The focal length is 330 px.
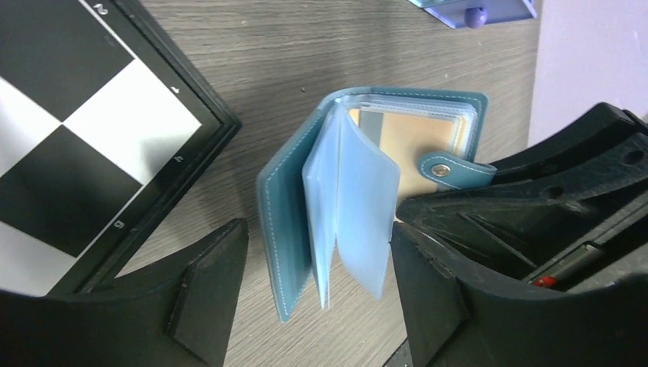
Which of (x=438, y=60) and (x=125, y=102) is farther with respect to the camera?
(x=438, y=60)

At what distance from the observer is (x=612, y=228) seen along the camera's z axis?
0.496 ft

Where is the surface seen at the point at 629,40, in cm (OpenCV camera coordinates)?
(49.2, -23.2, 52.8)

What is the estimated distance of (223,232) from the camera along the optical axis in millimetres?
122

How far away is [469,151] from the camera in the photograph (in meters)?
0.173

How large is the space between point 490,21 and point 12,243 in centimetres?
38.0

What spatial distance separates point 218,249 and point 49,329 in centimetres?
6.2

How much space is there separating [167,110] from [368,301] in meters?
0.256

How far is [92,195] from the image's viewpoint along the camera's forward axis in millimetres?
123

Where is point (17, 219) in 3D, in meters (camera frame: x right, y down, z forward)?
(-0.102, 0.012, 0.109)

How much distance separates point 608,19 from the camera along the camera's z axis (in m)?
0.536

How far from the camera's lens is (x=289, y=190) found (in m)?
0.137

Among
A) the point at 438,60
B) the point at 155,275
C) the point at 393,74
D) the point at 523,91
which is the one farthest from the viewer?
the point at 523,91

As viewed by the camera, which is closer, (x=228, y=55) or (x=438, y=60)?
(x=228, y=55)

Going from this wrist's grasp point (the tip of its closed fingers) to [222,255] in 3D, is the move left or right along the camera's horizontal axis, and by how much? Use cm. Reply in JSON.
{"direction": "left", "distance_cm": 3.1}

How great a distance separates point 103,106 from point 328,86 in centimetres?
14.5

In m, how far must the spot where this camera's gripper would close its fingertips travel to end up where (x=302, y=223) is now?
0.009

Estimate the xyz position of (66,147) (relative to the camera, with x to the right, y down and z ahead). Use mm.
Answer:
(-90, -13, 115)

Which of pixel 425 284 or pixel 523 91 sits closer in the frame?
pixel 425 284

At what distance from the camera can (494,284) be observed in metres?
0.074

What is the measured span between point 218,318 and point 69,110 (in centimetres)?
8.8

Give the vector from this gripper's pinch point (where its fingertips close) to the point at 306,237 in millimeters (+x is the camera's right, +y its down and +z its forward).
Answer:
(-6, 8, 13)

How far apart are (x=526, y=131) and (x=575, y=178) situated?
56.4 centimetres

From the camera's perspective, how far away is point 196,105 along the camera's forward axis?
146mm

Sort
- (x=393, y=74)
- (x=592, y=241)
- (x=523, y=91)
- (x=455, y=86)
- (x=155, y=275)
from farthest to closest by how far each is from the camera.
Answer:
(x=523, y=91) > (x=455, y=86) > (x=393, y=74) > (x=592, y=241) > (x=155, y=275)

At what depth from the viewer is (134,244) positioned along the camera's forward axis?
135mm

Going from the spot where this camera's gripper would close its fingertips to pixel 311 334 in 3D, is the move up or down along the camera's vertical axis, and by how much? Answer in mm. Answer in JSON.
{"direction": "down", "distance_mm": 102}
